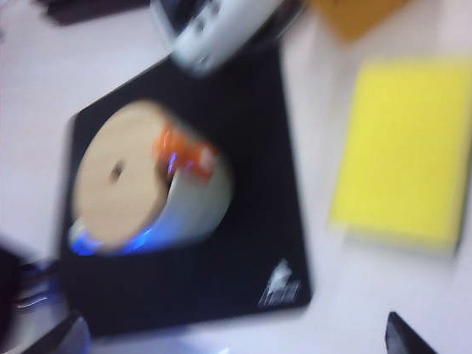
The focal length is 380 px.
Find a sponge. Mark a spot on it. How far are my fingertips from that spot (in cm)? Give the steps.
Where the fingertips would meet: pixel (234, 318), depth ~ 9.6 cm
Sponge: pixel (399, 194), depth ~ 21.1 cm
Forward = object depth - fingertip depth = 21.1 - 9.6 = 11.5 cm
Right of the fingertips ~ 8.0 cm
Down from the fingertips ~ -2.3 cm
Total distance = sqrt(forward**2 + right**2 + down**2) = sqrt(11.5**2 + 8.0**2 + (-2.3)**2) = 14.2 cm
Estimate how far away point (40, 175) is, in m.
0.51
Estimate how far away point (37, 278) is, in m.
0.45
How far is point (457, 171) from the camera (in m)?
0.20
